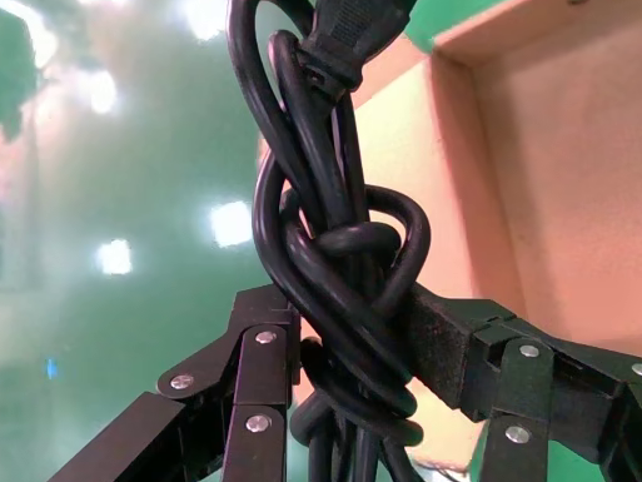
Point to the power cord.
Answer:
[339,273]

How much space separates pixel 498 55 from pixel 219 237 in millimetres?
296

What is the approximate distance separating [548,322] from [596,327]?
0.088ft

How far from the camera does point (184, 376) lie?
0.371 ft

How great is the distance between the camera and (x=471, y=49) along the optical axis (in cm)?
35.8

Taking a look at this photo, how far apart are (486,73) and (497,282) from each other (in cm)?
13.9

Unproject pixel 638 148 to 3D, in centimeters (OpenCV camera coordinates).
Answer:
(18.2, -5.3, 31.8)

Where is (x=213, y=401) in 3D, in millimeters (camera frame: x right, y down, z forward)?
(-22, 33, 111)

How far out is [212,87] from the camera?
53.6cm

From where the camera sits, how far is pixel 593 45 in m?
0.33

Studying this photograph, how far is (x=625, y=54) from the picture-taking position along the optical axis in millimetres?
323

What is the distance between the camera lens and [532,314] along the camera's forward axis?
34.9cm

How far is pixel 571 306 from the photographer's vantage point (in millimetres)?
337

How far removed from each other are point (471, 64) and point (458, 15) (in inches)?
1.56

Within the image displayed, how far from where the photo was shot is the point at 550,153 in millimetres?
346
